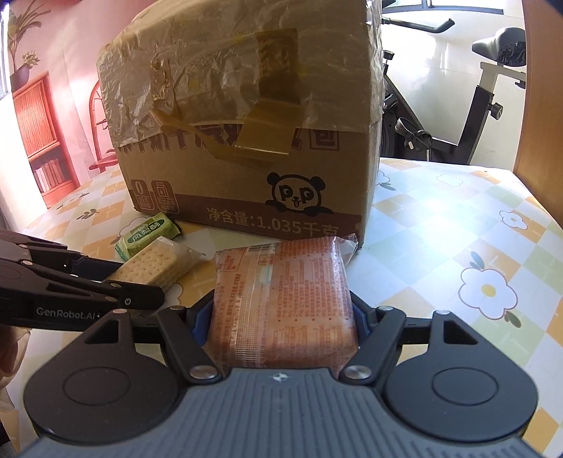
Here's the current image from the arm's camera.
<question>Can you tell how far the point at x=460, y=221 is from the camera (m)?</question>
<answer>Estimated at 0.232 metres.</answer>
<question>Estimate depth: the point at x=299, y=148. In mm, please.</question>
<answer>About 180 millimetres from the camera.</answer>
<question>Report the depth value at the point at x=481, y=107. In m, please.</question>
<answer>It's 0.578 metres away.</answer>
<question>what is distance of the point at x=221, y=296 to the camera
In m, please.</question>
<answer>About 0.119 metres from the camera.</answer>
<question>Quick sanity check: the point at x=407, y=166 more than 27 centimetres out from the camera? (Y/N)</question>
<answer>Y.</answer>
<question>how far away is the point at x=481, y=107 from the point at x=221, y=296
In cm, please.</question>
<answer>Close to 91.8 centimetres.</answer>
